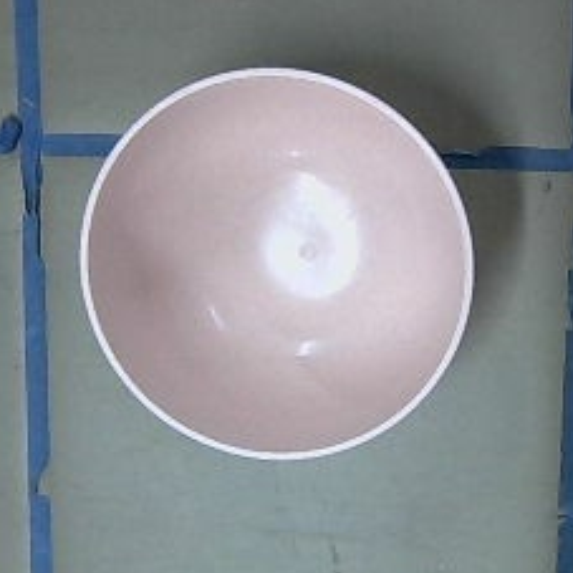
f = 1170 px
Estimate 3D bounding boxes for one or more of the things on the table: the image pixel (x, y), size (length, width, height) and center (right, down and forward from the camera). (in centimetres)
pink bowl: [276, 263], [14.9, 14.0, 7.5], [0.3, -1.0, 48.2] cm

